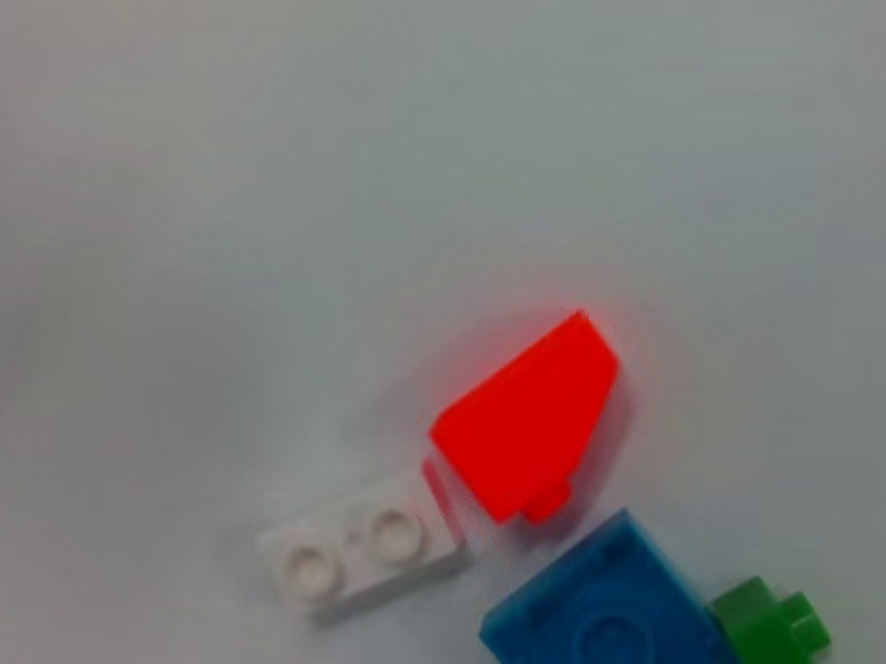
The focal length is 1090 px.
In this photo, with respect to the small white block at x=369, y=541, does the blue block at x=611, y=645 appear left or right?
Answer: right
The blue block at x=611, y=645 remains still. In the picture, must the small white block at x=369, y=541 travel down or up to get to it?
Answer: down
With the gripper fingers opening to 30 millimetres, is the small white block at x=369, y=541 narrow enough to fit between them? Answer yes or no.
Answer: Yes.
